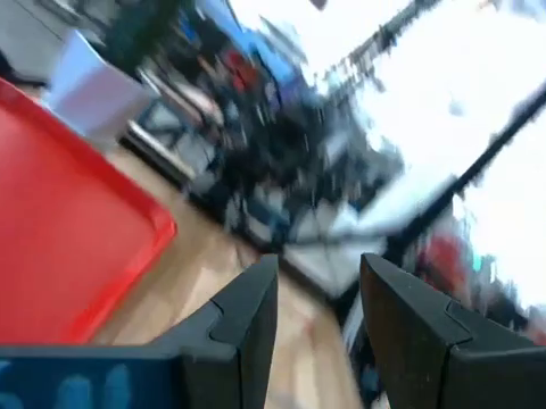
Query: What is the depth value of point (231,308)?
1) 3.5 cm
2) 14.6 cm
3) 7.1 cm
Result: 3) 7.1 cm
Query: How much distance lies between point (545,259) and point (425,327), point to point?
1) 341.6 cm
2) 580.6 cm
Result: 1) 341.6 cm
Query: Less than 10 cm from the camera: is that where point (425,327) is?
1) Yes
2) No
Result: 1) Yes
Query: Distance from point (25,243) to point (105,101)?
1) 19.2 cm
2) 29.7 cm
Result: 2) 29.7 cm
Query: Point (545,259) or point (168,99): which one is nearer the camera?
1) point (545,259)
2) point (168,99)
Result: 2) point (168,99)
Query: Depth estimate for point (25,243), please.
1) 21.2 cm
2) 35.6 cm
3) 100.7 cm
4) 59.9 cm
Result: 2) 35.6 cm
Query: Could you estimate how far point (487,108) is from the camera?
1) 82.7 cm
2) 294.2 cm
3) 156.0 cm
Result: 2) 294.2 cm
Query: What's the z-distance of point (105,101) from the camera?
1) 95.0 cm
2) 57.8 cm
Result: 2) 57.8 cm
